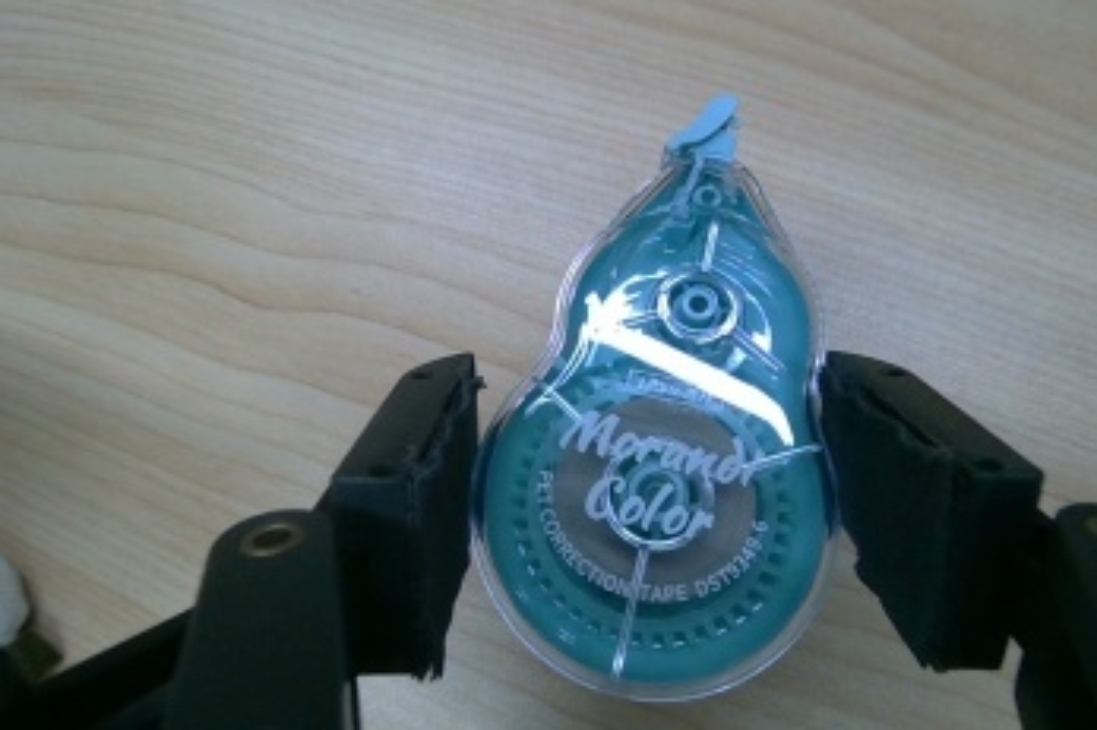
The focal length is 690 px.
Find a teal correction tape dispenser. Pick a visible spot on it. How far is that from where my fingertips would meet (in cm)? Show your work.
Where the fingertips would meet: at (643, 403), depth: about 11.2 cm
Teal correction tape dispenser: at (659, 507), depth: about 7.9 cm
Ahead = object depth - fingertip depth = 7.9 - 11.2 = -3.3 cm
Right of the fingertips: about -0.1 cm
Down from the fingertips: about 1.0 cm
Straight-line distance = sqrt(ahead^2 + right^2 + down^2) = sqrt((-3.3)^2 + (-0.1)^2 + 1.0^2) = 3.4 cm
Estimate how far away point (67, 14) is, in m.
0.196
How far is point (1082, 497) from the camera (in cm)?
14.0
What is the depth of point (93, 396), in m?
0.163
